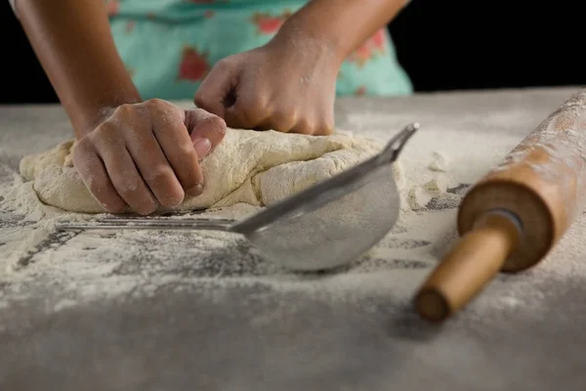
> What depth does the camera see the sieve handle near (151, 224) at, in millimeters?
616 mm
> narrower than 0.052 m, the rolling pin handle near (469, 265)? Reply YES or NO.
YES
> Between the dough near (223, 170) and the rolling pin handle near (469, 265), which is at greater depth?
The dough
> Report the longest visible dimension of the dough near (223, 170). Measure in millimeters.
252 mm
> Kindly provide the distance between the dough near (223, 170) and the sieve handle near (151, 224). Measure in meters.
0.09 m
